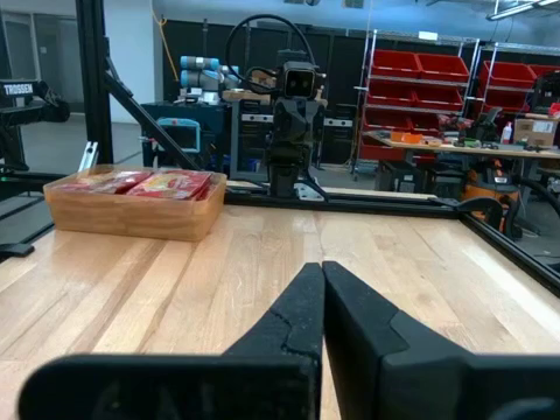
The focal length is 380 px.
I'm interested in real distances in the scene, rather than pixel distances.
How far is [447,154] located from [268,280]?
307.0 cm

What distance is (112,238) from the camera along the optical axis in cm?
55.9

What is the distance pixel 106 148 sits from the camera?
72.2 cm

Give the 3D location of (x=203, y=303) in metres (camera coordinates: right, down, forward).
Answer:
(-0.085, 0.104, 0.419)

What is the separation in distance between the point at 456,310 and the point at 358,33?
404.4 cm

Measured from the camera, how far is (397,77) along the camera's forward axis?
3.59m

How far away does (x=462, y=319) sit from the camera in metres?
0.43

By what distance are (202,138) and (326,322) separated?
110.23 inches

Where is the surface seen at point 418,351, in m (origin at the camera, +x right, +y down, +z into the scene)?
(0.021, 0.022, 0.058)

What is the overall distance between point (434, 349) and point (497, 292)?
51.2cm

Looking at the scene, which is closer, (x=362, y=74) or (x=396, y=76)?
(x=396, y=76)

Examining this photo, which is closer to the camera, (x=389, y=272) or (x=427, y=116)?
(x=389, y=272)

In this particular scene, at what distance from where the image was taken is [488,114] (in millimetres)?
3333

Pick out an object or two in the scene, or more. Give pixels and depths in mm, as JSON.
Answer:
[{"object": "basket", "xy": [134, 218], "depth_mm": 559}, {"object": "popcorn bags", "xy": [146, 181], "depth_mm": 635}]

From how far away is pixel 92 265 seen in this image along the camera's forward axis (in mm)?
480

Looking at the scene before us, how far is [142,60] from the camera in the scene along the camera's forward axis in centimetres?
439.3

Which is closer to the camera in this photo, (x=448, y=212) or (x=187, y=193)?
(x=187, y=193)

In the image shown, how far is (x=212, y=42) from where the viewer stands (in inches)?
168.12
